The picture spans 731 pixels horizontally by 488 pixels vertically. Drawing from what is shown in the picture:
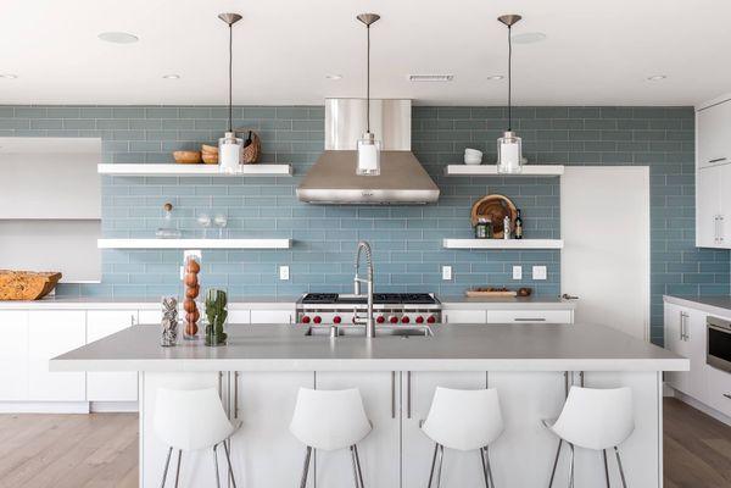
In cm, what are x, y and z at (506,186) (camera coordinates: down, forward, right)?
(-49, 534, 119)

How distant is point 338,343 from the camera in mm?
3062

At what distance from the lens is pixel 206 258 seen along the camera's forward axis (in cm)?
534

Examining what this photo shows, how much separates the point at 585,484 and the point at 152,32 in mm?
3174

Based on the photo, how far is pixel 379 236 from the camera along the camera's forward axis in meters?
5.33

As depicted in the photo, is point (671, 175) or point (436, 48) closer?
point (436, 48)

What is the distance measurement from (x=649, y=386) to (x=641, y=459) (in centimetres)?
34

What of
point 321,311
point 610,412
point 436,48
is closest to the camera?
point 610,412

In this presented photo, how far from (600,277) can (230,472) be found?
3731 mm

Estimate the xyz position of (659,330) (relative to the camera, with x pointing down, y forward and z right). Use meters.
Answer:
(0.72, 5.30, 2.47)

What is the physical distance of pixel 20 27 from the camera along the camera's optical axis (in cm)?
336

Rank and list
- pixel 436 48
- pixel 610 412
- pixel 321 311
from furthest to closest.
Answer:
pixel 321 311 > pixel 436 48 > pixel 610 412

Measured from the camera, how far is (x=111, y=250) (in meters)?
5.32

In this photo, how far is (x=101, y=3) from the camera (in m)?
3.02

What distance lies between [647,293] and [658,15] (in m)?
2.83

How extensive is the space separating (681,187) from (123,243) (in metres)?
4.64

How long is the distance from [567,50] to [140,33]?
2.44 meters

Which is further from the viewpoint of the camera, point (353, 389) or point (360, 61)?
point (360, 61)

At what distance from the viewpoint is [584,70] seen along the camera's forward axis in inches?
165

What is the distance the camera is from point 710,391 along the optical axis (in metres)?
4.58

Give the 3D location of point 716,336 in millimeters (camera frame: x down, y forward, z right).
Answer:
(651, 4477, 2487)

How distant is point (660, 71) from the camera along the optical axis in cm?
421
